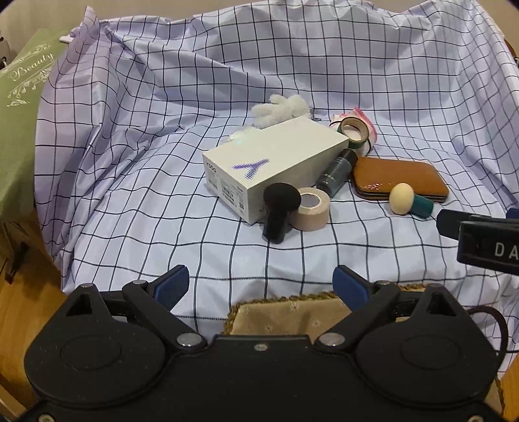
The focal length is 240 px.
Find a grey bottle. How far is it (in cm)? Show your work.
Position in the image: (337, 172)
Endpoints: (329, 164), (348, 179)
Span in pixels = √((348 - 329)² + (179 - 164)²) = 24 px
Real span ≈ 3.1 cm
Depth = focal length × real span / span in pixels = 240 × 3.1 / 24 = 31.0 cm
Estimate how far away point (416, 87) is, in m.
0.39
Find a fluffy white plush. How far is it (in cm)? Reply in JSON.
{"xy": [281, 109], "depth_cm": 41.7}
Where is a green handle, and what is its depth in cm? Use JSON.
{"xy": [423, 206], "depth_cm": 24.6}
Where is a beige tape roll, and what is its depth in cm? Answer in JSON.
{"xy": [310, 208], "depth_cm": 25.3}
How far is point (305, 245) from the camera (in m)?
0.24
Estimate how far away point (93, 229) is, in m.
0.28
